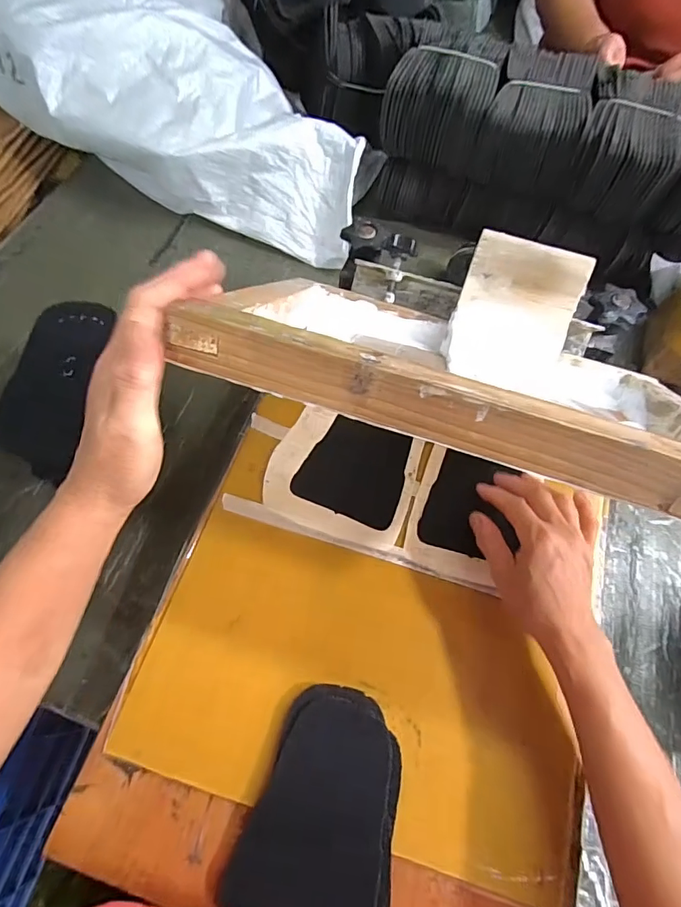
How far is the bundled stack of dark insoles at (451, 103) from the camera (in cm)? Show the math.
Opposite edges: (460, 32), (416, 164)
Real size ≈ 17.2 cm
Size in pixels = √((460 − 416)² + (164 − 32)²) = 139 px
Focal length ≈ 470 px
Distance from the camera = focal length × real size ÷ size in pixels = 470 × 17.2 ÷ 139 = 58.2 cm
